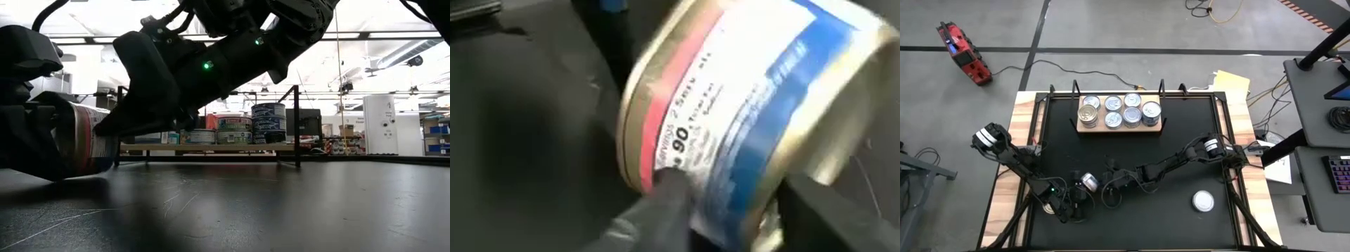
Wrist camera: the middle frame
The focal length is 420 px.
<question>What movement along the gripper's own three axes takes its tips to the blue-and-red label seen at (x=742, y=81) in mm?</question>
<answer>1 to the left, 27 up and 4 forward</answer>
